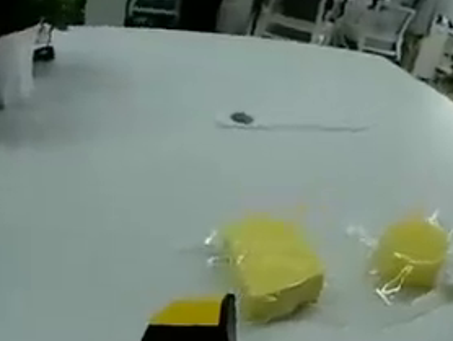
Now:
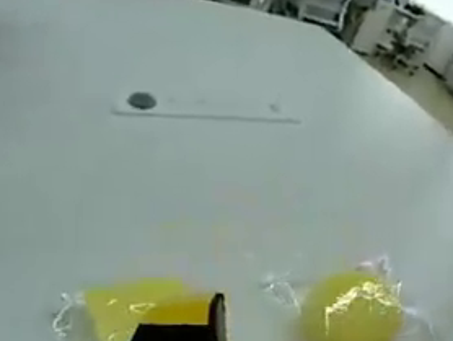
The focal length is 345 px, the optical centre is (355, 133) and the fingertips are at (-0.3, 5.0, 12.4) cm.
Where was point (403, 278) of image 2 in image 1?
[452, 227]
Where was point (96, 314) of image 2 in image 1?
[234, 237]
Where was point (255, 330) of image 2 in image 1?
[344, 264]
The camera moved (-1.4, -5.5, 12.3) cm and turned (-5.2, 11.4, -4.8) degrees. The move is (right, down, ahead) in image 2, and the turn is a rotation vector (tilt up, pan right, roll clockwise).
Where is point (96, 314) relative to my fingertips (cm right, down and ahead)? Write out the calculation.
Same point in image 1: (234, 237)
Lens distortion: too large to triangulate
Depth by eye ≈ 14.1 cm
Right of the camera ≈ -15.4 cm
Down from the camera ≈ 10.8 cm
From the fingertips = (right, down, depth) - fingertips = (-15.4, 10.8, 14.1) - (-0.3, 5.0, 12.4) = (-15.1, 5.8, 1.7) cm
Between the fingers? no
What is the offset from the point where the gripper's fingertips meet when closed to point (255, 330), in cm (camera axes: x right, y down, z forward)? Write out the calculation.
Same point in image 1: (344, 264)
Lens distortion: too large to triangulate
Depth by eye ≈ 23.0 cm
Right of the camera ≈ -7.8 cm
Down from the camera ≈ 15.3 cm
From the fingertips = (right, down, depth) - fingertips = (-7.8, 15.3, 23.0) - (-0.3, 5.0, 12.4) = (-7.5, 10.3, 10.6) cm
Between the fingers? no
